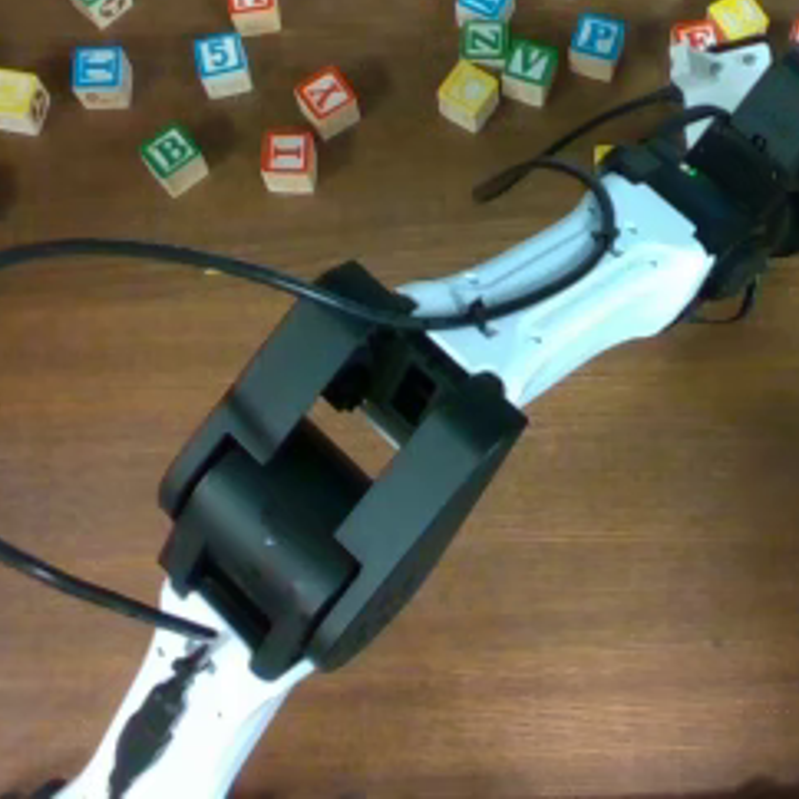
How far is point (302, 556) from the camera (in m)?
0.531
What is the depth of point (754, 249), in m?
0.703
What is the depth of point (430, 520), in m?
0.515
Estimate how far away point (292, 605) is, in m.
0.532
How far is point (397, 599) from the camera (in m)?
0.545
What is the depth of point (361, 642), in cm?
54.7
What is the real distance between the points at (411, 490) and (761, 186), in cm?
29.0
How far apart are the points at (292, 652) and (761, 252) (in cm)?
28.9
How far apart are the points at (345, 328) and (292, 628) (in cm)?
10.9
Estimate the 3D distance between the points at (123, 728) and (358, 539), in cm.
17.4
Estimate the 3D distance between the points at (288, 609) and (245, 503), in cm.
4.0
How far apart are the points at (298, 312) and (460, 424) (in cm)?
7.2
